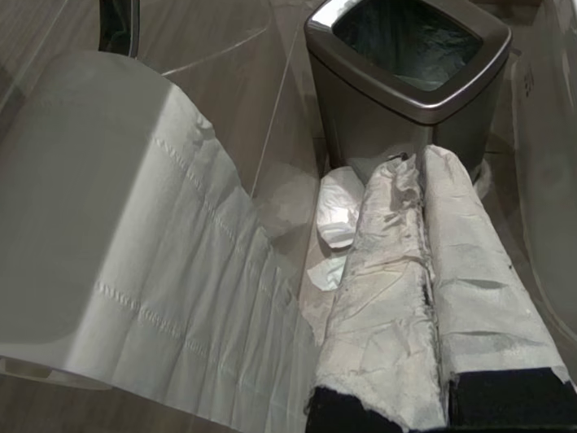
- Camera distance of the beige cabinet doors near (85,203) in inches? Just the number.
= Beige cabinet doors not found.
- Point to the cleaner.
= Cleaner not found.
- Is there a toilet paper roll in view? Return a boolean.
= True
